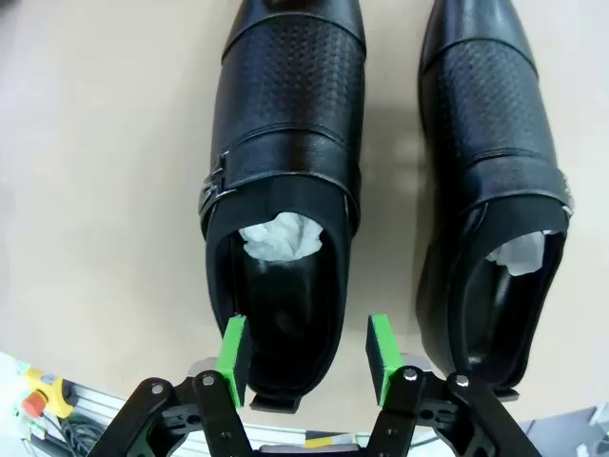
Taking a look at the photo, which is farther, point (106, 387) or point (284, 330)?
point (106, 387)

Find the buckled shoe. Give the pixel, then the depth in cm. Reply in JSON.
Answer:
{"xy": [284, 171], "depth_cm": 14.1}

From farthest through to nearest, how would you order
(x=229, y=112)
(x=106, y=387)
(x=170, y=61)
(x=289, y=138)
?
1. (x=106, y=387)
2. (x=170, y=61)
3. (x=229, y=112)
4. (x=289, y=138)

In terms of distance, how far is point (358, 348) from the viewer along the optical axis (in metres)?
0.263

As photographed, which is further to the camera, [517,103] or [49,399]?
[49,399]

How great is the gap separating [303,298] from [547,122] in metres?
0.173

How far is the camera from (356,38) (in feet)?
0.559

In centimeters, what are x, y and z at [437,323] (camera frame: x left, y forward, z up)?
(-7.4, 17.7, -4.8)

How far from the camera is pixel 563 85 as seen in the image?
19.8 centimetres

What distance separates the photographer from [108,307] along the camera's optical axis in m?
0.264

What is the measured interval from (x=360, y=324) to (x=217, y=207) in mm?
156

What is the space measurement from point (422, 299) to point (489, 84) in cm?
13.9

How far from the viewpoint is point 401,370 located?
3.98 inches

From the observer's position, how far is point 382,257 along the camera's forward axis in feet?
0.793

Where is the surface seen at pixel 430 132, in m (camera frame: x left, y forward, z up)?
(-0.076, 0.192, 0.061)

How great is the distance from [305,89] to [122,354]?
0.902ft

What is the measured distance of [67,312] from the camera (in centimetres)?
26.8

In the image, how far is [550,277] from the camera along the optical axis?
0.520 feet

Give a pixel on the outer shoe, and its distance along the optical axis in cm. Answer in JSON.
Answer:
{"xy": [494, 171], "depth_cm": 14.3}
